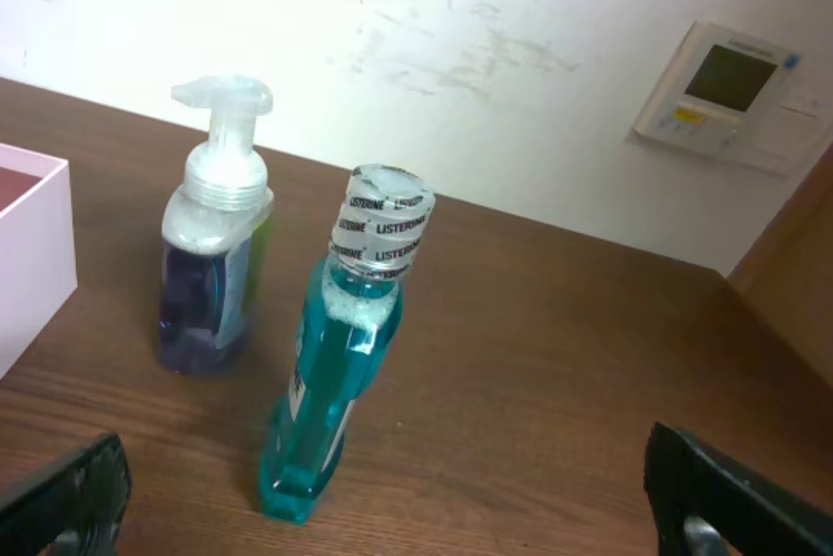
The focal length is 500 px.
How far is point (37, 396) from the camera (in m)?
0.266
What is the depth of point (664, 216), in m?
0.654
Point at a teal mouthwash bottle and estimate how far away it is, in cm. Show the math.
Location: (340, 371)
Opposite edges: (298, 332), (383, 356)
Size in the image = √((383 − 298)² + (356 − 332)²) = 88 px
Actual size ≈ 3.5 cm
Distance from the camera = focal length × actual size / size in the image = 500 × 3.5 / 88 = 19.9 cm
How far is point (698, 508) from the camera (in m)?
0.077
